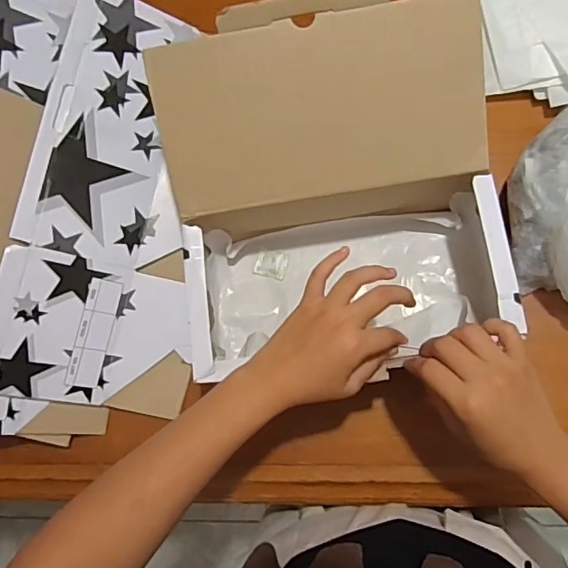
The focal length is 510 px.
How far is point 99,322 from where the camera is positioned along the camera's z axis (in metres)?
0.539

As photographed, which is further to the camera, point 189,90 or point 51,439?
point 51,439

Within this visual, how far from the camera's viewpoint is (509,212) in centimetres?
50.9

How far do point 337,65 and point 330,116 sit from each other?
1.64 inches

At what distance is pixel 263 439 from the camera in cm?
53.1

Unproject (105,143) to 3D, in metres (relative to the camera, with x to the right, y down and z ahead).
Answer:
(-0.182, -0.147, 0.533)

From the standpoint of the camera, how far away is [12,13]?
19.27 inches

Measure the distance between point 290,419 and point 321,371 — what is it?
0.544ft

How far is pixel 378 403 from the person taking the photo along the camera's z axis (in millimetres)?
515

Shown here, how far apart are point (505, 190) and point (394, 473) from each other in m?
0.307

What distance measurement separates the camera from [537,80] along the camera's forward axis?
52.1 centimetres

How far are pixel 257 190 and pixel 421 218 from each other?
0.575ft

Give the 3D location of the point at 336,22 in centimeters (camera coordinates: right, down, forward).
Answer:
(4.3, -21.3, 40.4)

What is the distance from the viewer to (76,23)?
518mm

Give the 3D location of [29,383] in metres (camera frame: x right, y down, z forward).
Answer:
(-0.245, 0.094, 0.515)

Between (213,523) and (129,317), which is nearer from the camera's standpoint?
(129,317)

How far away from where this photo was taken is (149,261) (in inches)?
21.99

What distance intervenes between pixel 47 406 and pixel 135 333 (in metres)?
0.108

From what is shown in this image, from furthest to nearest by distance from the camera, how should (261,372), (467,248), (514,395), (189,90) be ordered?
(467,248), (189,90), (261,372), (514,395)

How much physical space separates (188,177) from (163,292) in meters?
0.144

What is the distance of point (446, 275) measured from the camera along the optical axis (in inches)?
20.24

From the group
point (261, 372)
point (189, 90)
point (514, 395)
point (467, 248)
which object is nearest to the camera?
point (514, 395)

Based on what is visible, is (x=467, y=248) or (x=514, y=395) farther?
(x=467, y=248)
